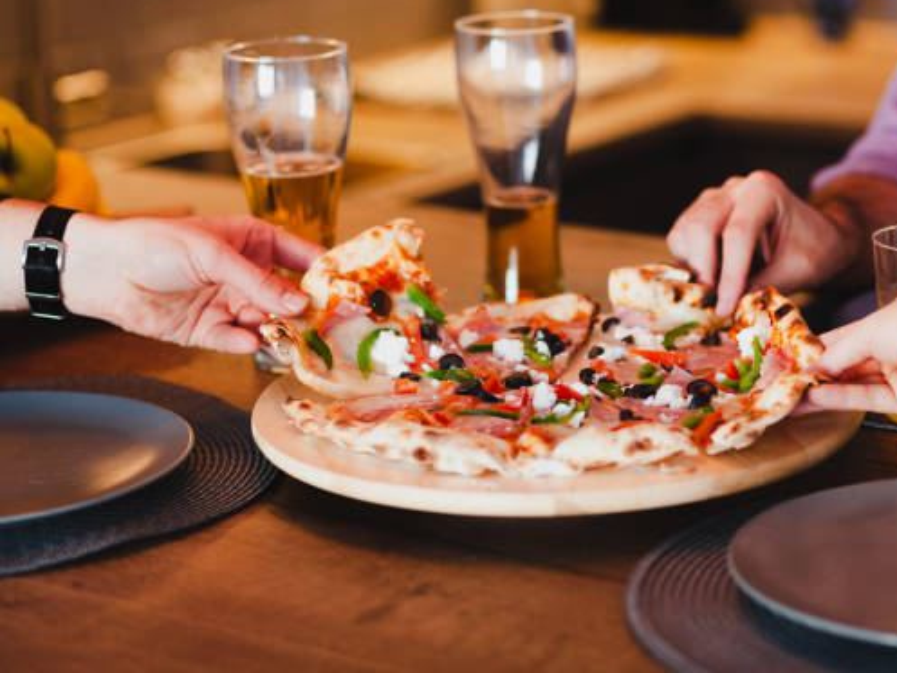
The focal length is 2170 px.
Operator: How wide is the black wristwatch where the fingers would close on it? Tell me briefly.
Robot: In reality, the black wristwatch is 0.02 metres wide.
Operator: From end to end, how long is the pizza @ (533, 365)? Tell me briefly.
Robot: From one end to the other, the pizza @ (533, 365) is roughly 0.30 metres.
